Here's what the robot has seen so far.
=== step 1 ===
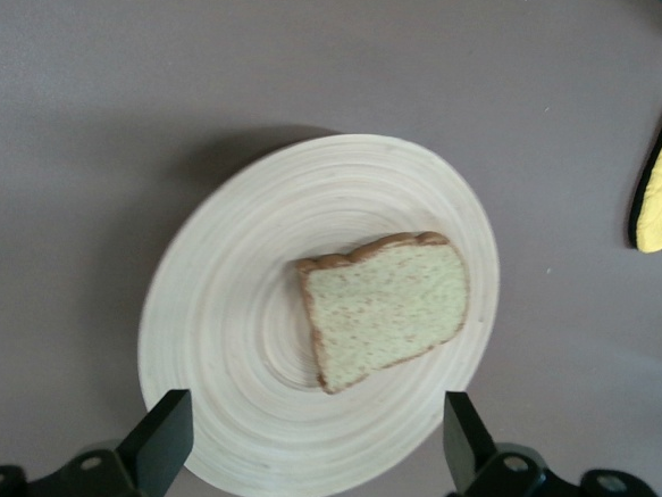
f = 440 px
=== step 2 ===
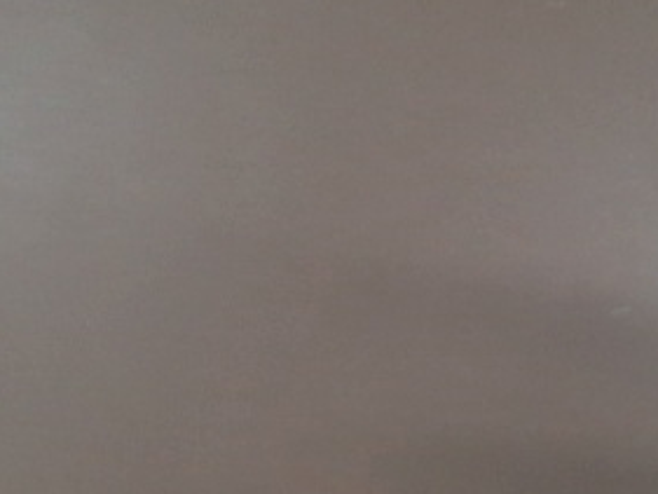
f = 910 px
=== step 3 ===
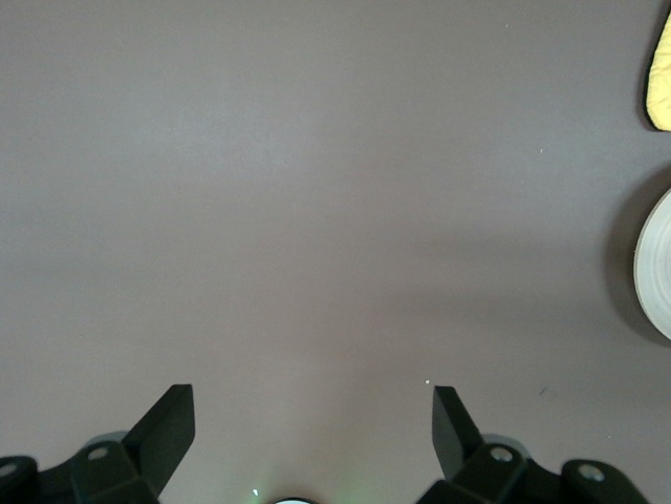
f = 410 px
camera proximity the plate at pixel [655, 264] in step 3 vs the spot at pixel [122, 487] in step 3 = spot at pixel [122, 487] in step 3
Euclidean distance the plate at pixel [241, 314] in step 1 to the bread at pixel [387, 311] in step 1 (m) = 0.12
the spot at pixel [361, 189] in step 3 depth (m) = 0.61
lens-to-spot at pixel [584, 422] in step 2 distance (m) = 0.53
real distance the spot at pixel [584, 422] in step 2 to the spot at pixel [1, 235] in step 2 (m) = 0.35
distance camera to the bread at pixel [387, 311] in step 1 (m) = 0.37
